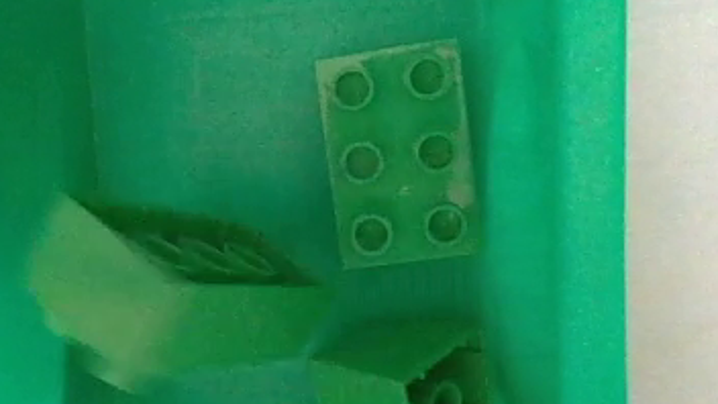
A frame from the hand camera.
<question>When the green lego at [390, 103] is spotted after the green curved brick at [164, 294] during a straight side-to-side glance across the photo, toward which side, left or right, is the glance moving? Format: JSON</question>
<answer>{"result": "right"}</answer>
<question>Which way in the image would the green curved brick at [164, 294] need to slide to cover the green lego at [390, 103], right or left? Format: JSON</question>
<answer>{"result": "right"}</answer>
